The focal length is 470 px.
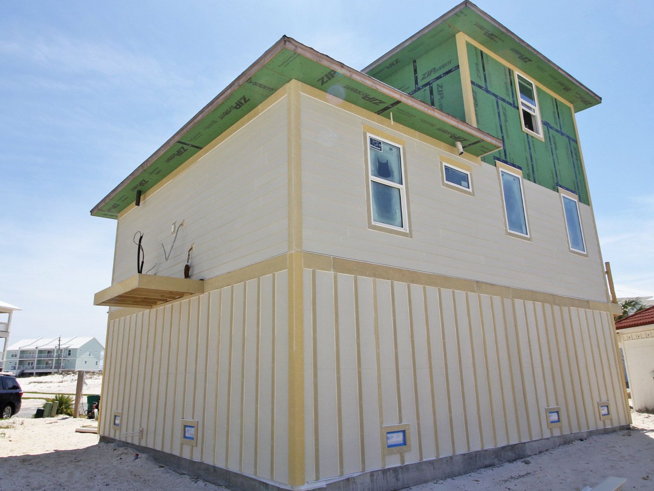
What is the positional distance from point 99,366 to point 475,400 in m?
80.2

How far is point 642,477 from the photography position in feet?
22.3

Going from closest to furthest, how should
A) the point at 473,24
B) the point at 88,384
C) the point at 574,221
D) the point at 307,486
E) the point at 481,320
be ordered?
1. the point at 307,486
2. the point at 481,320
3. the point at 473,24
4. the point at 574,221
5. the point at 88,384

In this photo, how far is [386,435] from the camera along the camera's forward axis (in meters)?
6.26

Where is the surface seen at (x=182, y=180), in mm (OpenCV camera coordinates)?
(-2875, -1295, 9436)

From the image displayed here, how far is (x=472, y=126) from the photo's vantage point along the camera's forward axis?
8671 millimetres

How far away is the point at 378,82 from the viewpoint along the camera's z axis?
719 cm

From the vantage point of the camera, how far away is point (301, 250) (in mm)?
6083

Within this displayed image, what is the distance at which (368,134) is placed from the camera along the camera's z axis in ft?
24.9

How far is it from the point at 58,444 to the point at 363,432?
8.16 meters

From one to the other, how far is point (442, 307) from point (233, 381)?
343 centimetres

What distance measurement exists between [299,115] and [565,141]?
29.4 feet

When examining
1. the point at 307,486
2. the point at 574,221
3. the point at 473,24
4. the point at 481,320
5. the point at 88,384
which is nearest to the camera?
the point at 307,486

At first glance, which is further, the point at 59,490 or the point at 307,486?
the point at 59,490

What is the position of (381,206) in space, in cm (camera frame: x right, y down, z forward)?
(85, -61, 738)

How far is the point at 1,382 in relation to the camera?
615 inches

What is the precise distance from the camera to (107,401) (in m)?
10.8

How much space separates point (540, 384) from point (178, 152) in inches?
321

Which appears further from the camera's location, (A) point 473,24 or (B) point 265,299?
(A) point 473,24

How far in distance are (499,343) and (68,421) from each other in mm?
13601

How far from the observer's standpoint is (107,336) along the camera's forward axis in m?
11.5

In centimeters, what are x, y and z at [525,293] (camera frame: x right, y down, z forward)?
(394, 95, 940)

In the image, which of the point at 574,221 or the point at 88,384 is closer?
the point at 574,221
